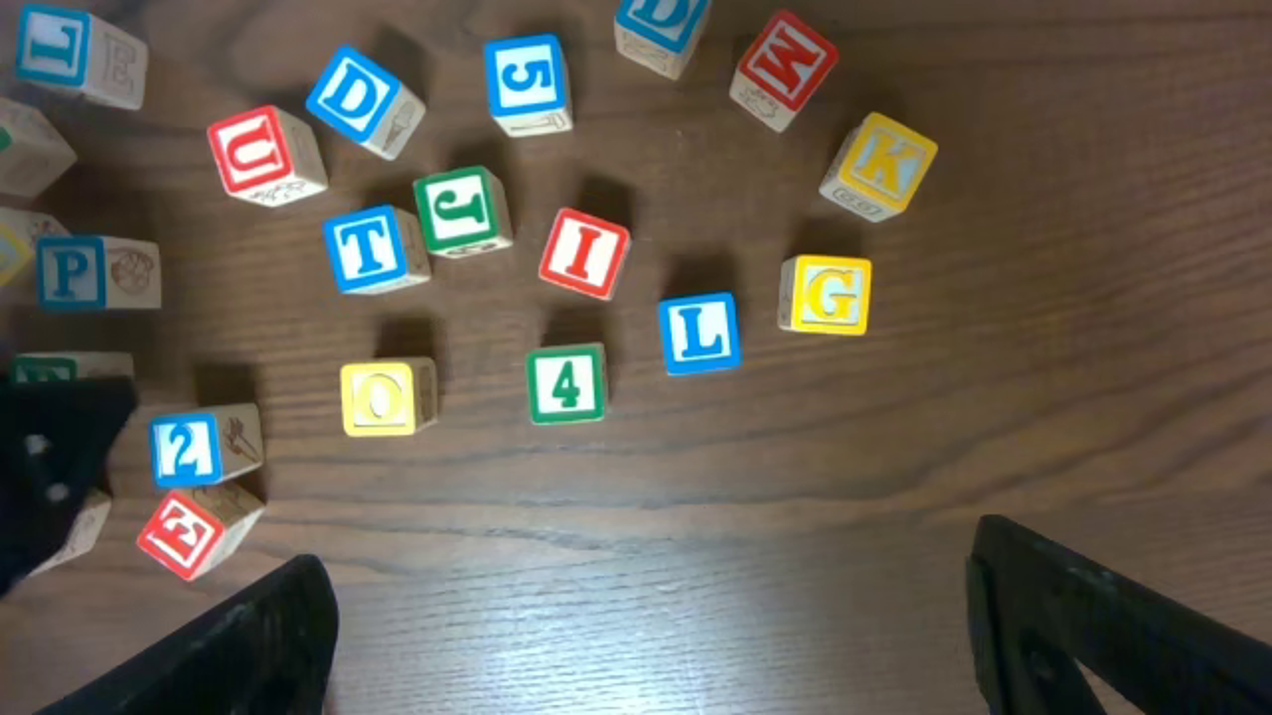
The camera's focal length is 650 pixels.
**If you swept your gaze across the photo from one side edge to the other, which edge, right or left, should you start from to reach the yellow block @ (831, 279) as late as possible?**
left

**Ranking the objects by how close they appear to the image's bottom edge, closest first, does the yellow block @ (831, 279) rank above the cube @ (885, 157)?**
yes

